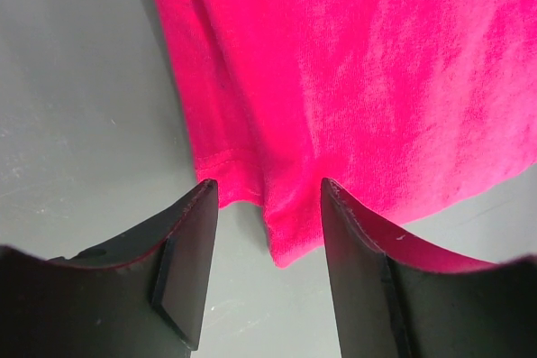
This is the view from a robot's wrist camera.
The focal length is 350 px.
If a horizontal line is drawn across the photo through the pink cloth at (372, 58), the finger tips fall below it.
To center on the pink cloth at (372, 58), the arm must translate right.
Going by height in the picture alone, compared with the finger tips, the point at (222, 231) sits lower.
